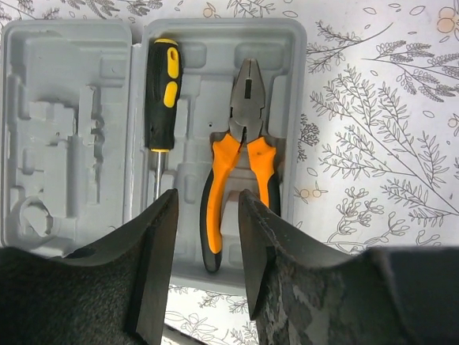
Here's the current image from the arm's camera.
Q1. Someone named the side of the screwdriver seen at <164, 71> that the orange-handled pliers seen at <249, 95> is on and got it right. Which side did they name, left or right?
A1. right

Q2. To bring the orange-handled pliers seen at <249, 95> horizontally closer to the screwdriver seen at <164, 71>, is moving it rightward in the image the wrong way?
A2. yes

Q3. If someone looks at a mirrored copy of this photo, which side, right or left, should they search for the grey tool case seen at <65, 142>?
A3. right

Q4. Would taping a card over the left half of the image leave the grey tool case seen at <65, 142> mostly uncovered?
A4. no

